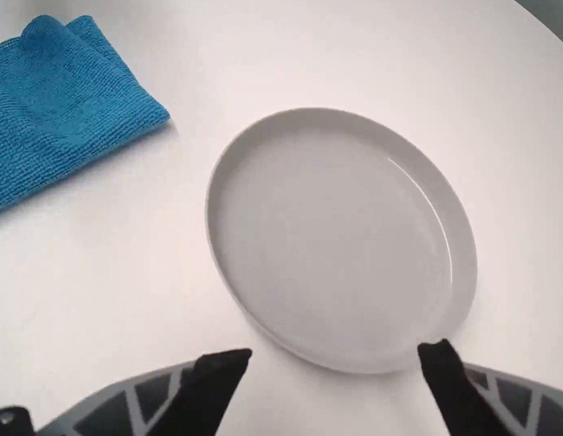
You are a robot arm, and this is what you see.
Relative to the camera, the spot at pixel (559, 216) sits at a depth of 34.2 centimetres.
The spot at pixel (470, 5) lies at roughly 49.3 centimetres from the camera.
The photo places the spot at pixel (35, 34) at a depth of 25.1 centimetres.
The spot at pixel (562, 23) sits 67.0 centimetres from the camera.
The z-distance from the camera to the spot at pixel (561, 359) is 26.4 centimetres.
